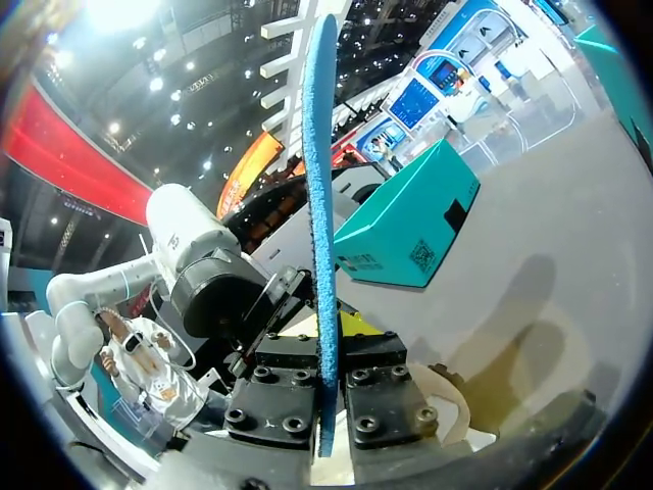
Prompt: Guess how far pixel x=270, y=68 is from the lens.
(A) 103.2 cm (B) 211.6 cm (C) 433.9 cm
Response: C

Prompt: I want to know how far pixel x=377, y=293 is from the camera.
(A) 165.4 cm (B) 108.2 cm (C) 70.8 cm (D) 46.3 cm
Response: D

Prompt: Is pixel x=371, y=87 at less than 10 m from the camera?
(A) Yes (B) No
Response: A

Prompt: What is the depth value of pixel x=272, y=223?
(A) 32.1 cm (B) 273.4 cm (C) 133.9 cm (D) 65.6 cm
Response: B

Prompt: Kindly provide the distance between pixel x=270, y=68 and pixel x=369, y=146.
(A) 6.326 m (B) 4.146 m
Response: B

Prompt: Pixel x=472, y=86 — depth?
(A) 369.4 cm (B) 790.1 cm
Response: A

